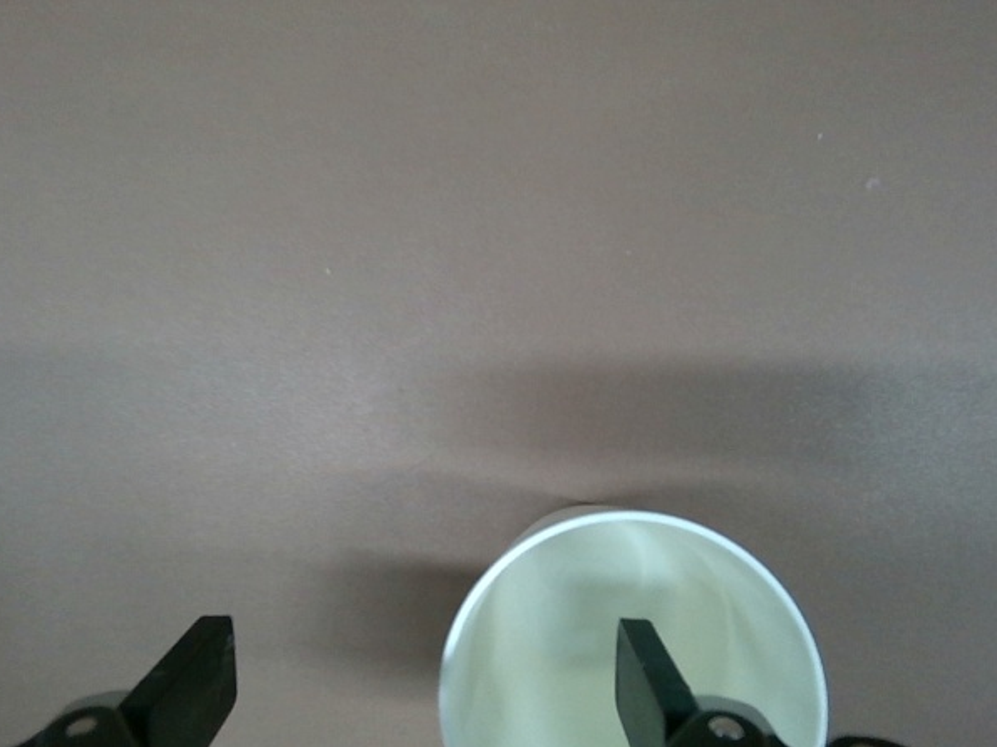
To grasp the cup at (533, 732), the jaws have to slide right.
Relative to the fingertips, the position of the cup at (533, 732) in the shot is lower.
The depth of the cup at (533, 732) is 18 centimetres.
